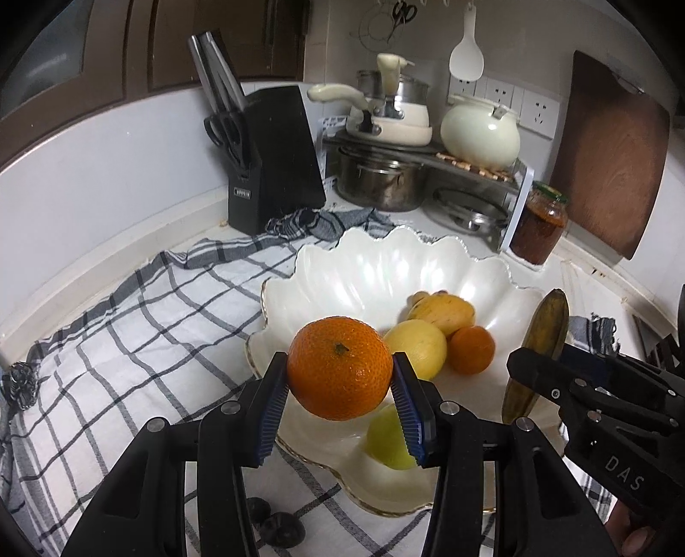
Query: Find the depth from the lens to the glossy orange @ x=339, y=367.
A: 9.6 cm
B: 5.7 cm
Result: A
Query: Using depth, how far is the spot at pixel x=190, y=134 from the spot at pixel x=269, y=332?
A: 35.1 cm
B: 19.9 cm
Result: A
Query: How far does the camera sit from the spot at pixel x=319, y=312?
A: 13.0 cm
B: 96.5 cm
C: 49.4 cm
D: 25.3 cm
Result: D
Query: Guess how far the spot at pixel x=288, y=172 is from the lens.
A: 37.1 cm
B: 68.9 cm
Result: A
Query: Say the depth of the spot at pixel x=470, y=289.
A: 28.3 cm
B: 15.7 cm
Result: A
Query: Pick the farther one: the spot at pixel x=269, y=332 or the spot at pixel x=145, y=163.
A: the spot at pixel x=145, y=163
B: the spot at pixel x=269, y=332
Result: A
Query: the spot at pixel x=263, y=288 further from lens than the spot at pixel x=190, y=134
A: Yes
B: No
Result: B
